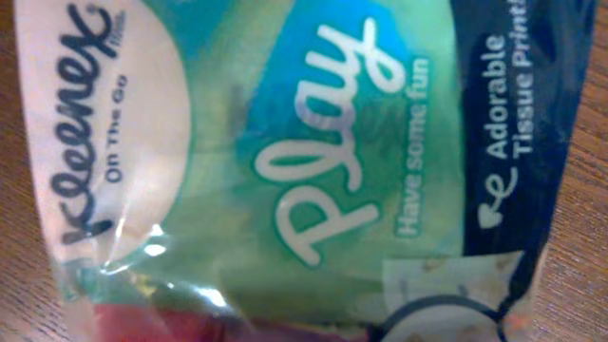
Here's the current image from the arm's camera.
The depth of point (442, 173) is one hundred five millimetres.
The depth of point (488, 97) is one hundred three millimetres.
The camera sees point (471, 191) at a depth of one hundred four millimetres.
Going straight from point (442, 173) to point (33, 257) covers one hundred forty-eight millimetres.
Point (471, 191) and point (19, 312) sit about one hundred sixty-seven millimetres from each other.
